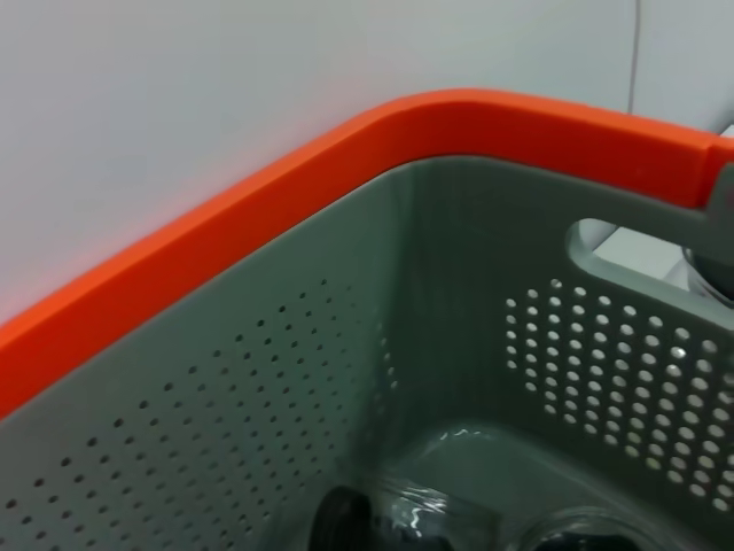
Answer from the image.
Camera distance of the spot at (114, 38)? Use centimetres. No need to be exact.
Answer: about 20 cm
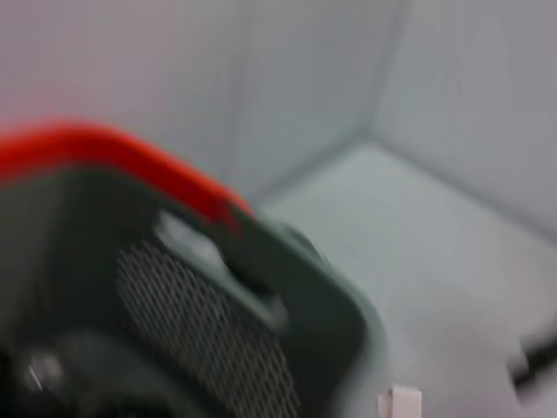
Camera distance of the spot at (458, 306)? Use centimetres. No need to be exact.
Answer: about 61 cm
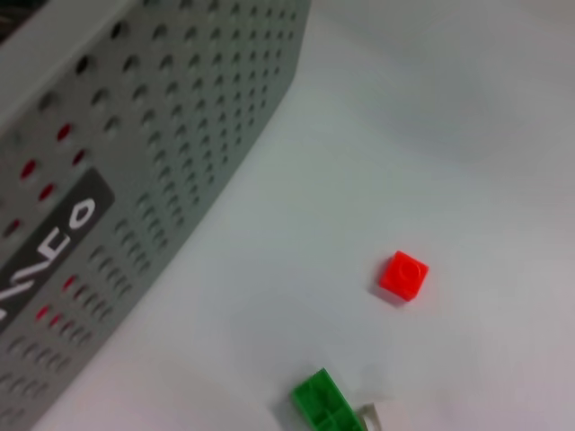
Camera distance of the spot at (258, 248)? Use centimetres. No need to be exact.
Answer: about 24 cm
